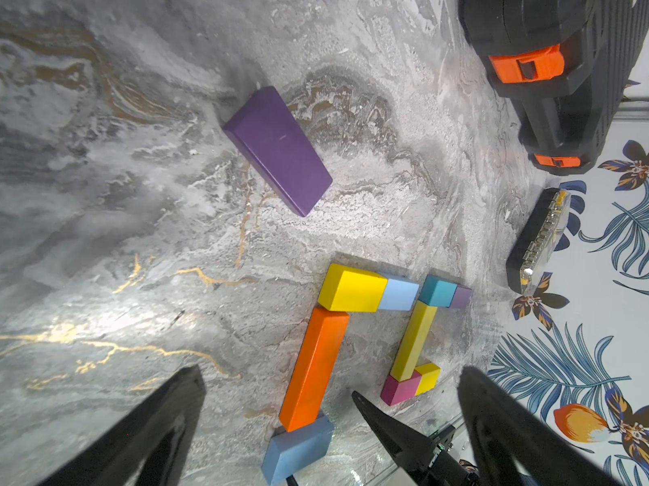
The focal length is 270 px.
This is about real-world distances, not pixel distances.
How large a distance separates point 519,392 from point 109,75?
2.993 ft

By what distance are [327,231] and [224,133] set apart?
0.297 feet

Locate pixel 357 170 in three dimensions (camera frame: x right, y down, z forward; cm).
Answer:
(2.4, -5.0, 19.4)

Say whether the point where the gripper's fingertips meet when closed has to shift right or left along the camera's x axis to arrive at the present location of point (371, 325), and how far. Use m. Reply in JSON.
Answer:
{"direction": "right", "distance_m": 0.044}

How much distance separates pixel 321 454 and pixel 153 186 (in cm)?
25.7

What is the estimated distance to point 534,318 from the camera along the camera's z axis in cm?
68.7

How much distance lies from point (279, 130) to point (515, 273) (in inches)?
21.74

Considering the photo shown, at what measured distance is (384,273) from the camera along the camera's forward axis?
256 millimetres

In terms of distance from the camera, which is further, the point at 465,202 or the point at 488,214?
the point at 488,214

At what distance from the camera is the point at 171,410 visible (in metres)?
0.08

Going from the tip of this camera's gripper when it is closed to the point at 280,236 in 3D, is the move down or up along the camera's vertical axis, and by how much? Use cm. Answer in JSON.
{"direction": "up", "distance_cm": 5.1}

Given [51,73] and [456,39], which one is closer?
[51,73]

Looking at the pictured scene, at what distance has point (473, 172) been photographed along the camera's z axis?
1.032 ft

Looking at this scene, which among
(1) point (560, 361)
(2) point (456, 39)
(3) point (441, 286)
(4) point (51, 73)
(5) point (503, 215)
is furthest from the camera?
(1) point (560, 361)

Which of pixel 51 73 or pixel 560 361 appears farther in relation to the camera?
pixel 560 361

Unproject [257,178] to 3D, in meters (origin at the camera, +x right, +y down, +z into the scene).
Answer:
(-0.036, -0.033, 0.148)

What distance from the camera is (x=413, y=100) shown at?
0.21 meters

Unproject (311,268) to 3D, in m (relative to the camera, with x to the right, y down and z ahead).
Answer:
(-0.009, 0.016, 0.195)

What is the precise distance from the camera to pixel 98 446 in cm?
6.5

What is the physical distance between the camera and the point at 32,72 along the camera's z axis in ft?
0.29

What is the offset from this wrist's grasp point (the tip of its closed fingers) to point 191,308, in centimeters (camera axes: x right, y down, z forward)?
(-7.2, -1.4, 5.0)

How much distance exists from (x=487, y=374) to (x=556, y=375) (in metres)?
0.15

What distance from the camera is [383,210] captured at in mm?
226

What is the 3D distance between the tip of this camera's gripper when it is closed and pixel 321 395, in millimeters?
144

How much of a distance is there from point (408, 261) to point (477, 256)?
7.51 inches

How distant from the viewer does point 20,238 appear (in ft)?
0.33

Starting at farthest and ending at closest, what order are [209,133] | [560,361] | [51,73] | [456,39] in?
1. [560,361]
2. [456,39]
3. [209,133]
4. [51,73]
